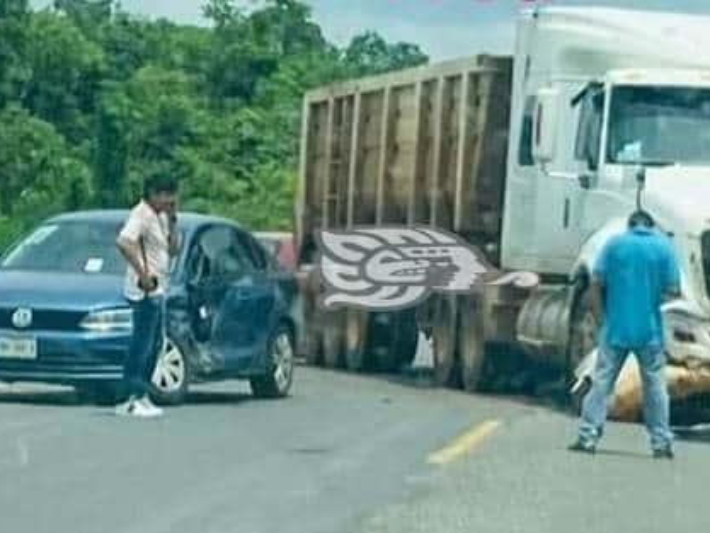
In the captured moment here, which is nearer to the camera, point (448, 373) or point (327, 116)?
point (448, 373)

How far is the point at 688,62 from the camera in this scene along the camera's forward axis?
80.3ft

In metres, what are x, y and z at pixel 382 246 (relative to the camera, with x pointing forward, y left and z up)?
(31.85, -0.31, 0.23)

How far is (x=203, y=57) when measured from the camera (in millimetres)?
69990

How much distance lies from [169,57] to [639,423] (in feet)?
161

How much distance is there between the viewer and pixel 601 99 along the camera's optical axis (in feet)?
77.8

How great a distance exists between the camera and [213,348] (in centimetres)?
2282

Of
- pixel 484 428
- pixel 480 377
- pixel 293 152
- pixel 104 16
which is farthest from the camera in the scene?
pixel 104 16

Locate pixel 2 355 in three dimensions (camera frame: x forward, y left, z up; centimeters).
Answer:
(2143, 266, -67)

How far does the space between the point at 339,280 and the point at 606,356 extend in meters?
14.6

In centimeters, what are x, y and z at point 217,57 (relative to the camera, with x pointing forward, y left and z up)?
(7042, 342, 520)

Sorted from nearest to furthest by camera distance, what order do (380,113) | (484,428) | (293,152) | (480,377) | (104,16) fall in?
(484,428)
(480,377)
(380,113)
(293,152)
(104,16)

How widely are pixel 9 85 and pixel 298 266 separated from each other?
104 ft

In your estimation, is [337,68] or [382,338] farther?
[337,68]

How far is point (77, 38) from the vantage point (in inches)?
2606

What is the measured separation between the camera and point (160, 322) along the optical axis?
21293mm

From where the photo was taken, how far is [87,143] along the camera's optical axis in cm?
6499

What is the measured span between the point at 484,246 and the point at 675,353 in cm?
587

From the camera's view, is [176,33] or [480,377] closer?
[480,377]

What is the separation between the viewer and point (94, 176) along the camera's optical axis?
208ft

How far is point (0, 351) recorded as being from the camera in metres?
21.4

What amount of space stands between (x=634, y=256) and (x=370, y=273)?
1316 cm

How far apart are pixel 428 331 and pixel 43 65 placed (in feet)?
123
